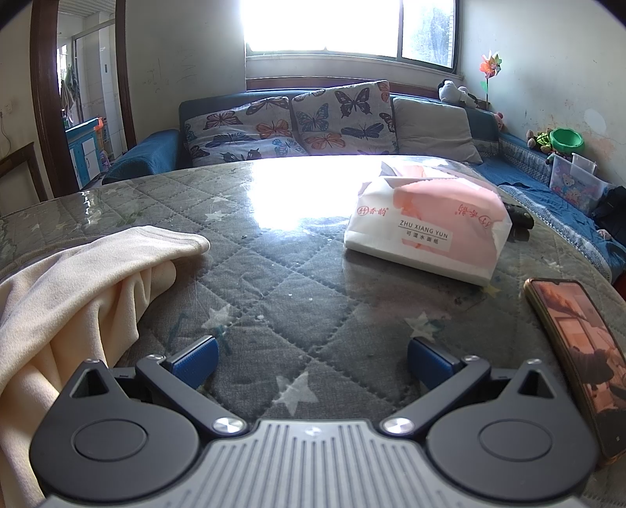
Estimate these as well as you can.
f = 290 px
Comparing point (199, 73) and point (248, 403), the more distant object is point (199, 73).
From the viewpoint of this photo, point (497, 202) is 178 mm away.
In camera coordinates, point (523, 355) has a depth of 144 mm.
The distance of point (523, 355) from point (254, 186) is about 326 mm.
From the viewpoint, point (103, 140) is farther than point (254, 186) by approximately 2233 mm.
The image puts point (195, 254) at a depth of 209 mm.
